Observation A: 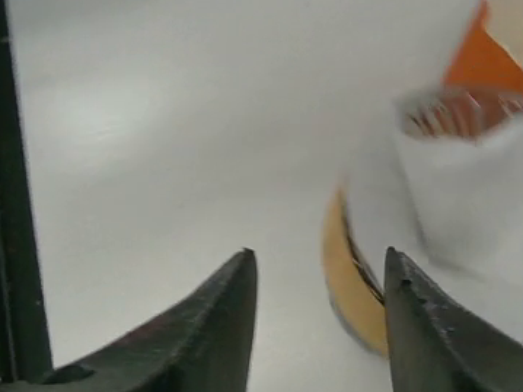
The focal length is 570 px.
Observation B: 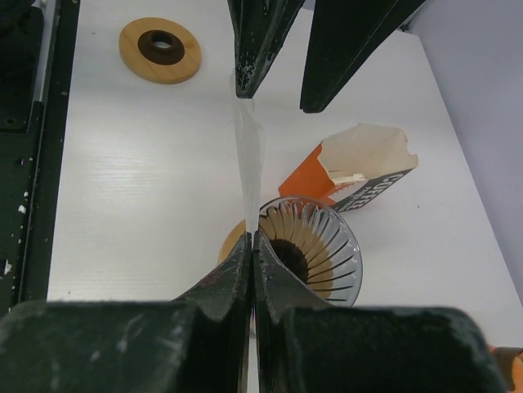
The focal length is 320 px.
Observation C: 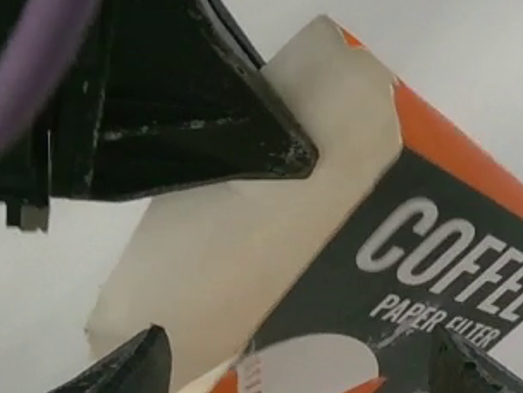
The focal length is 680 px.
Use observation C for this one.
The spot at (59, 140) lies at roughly 6.8 inches from the camera.
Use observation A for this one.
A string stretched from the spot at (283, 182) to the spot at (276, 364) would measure 4.7 inches.
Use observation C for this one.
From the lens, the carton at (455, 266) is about 8.4 inches away.
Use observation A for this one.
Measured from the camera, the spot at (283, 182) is 15.5 inches away.
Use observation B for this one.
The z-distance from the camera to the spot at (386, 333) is 1.3 inches.
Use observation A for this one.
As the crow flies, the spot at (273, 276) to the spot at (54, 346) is 5.5 inches.
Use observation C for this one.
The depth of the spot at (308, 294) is 7.7 inches.
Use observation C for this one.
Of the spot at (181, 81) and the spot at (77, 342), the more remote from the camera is the spot at (77, 342).
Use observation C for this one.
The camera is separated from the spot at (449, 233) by 8.0 inches.
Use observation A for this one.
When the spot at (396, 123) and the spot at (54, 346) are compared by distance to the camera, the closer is the spot at (396, 123).
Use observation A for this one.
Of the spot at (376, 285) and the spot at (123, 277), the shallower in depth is the spot at (376, 285).
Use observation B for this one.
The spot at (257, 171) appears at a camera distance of 5.7 inches.
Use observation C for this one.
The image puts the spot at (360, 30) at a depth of 22.1 inches.
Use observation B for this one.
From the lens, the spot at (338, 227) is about 11.5 inches away.
